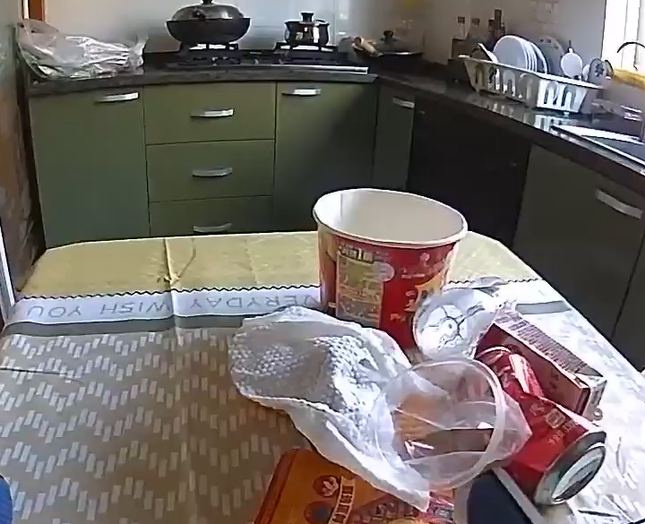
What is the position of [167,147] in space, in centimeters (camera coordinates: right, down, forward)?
(-54.3, -41.8, 188.8)

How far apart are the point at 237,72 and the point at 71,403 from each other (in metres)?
1.684

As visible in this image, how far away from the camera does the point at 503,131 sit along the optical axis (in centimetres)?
138.0

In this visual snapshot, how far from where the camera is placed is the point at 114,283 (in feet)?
1.789

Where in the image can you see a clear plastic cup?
(448, 424)

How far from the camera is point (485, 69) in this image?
1769 millimetres

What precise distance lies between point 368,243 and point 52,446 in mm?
275

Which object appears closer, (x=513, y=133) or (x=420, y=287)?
(x=420, y=287)

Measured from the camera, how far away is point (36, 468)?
0.308m

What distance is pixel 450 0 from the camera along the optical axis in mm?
2286

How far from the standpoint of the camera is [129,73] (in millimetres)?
1780

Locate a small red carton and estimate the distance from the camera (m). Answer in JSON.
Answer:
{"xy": [546, 362], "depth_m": 0.385}

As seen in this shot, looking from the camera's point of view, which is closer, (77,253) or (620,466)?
(620,466)

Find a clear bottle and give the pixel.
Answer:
(458, 315)

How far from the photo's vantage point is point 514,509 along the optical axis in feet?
0.283

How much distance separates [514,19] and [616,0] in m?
0.488

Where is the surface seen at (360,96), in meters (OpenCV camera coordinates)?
(0.156, -0.630, 2.036)

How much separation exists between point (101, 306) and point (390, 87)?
1660 mm

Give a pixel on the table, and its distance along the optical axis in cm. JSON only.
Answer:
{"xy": [98, 417], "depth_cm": 36.2}

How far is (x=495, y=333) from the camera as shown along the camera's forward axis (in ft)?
1.396

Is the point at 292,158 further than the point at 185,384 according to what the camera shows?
Yes

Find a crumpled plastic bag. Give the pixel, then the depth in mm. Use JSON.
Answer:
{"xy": [334, 388], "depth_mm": 304}

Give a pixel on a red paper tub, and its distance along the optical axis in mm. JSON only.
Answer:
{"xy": [386, 260], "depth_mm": 426}
